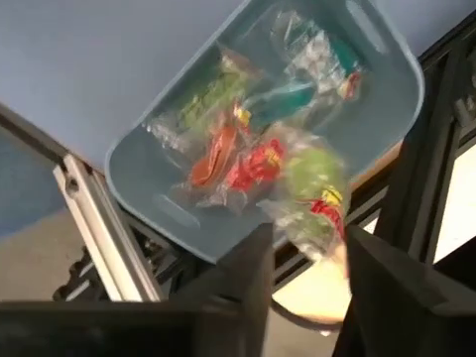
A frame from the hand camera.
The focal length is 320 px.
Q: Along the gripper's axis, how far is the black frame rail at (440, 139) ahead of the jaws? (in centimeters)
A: 6.0cm
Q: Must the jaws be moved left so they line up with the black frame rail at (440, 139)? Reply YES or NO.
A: NO
